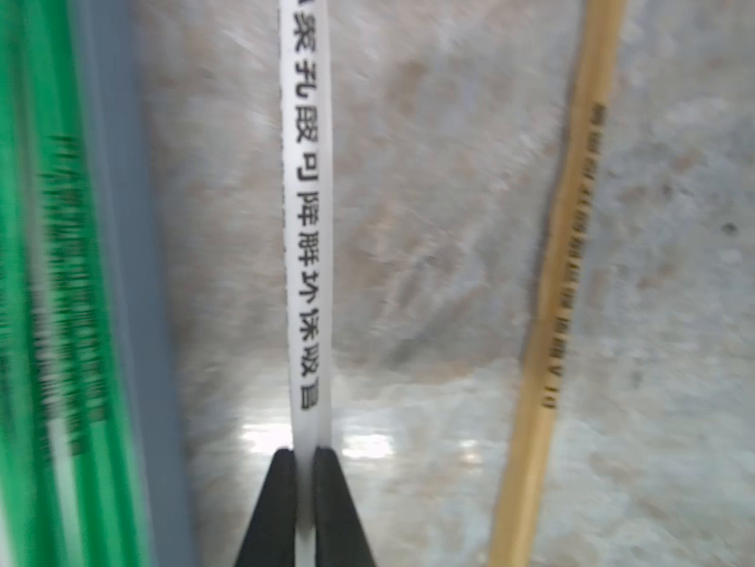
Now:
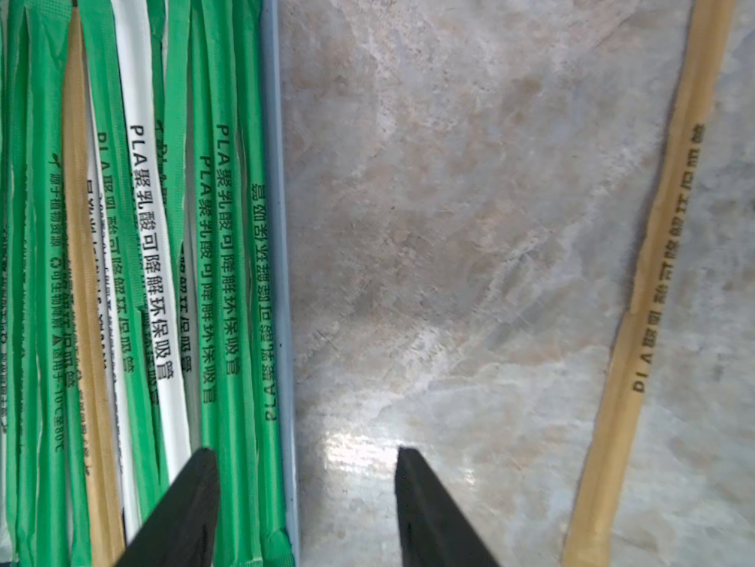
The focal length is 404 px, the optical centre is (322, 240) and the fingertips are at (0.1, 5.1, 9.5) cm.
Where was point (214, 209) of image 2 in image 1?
[62, 235]
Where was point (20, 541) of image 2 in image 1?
out of view
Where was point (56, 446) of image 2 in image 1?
out of view
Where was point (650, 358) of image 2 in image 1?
[560, 370]
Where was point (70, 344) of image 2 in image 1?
out of view
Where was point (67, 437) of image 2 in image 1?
out of view
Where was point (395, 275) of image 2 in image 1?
[283, 293]
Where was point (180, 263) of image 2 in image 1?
[30, 299]
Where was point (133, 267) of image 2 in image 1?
out of view
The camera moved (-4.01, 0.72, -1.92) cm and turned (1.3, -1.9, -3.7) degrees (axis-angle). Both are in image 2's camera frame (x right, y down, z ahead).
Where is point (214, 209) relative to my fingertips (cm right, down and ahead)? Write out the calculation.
In image 1: (62, 235)
Lens distortion: small
Without the rotation = (62, 235) rotated by (-1.3, 1.9, 3.7) degrees = (81, 228)
Shift in x = 81 − 214 = -133 px
Pixels from centre = 81 − 322 = -241 px
Depth = (focal length × move right − pixels from centre × move ahead) / shift = (404 × (-4.01) − (-241) × (-1.92)) / (-133) = (-1620.04 − 462.72) / (-133) = -2082.76 / (-133) = 15.7 cm
Right of the camera = (x − centre x) × depth / focal length = (214 − 322) × 15.7 / 404 = -4.2 cm
Down from the camera = (y − centre y) × depth / focal length = (209 − 240) × 15.7 / 404 = -1.2 cm
From the fingertips = (right, down, depth) − fingertips = (-4.2, -1.2, 15.7) − (0.1, 5.1, 9.5) = (-4.3, -6.3, 6.2) cm
Between the fingers? no
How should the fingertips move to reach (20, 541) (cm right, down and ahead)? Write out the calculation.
In image 1: out of view, so can't triangulate
Estimated depth ≈ 17.2 cm
Right of the camera ≈ -12.9 cm
Down from the camera ≈ 12.0 cm
From the fingertips = (right, down, depth) − fingertips = (-12.9, 12.0, 17.2) − (0.1, 5.1, 9.5) = (-13.0, 6.9, 7.7) cm
Between the fingers? no
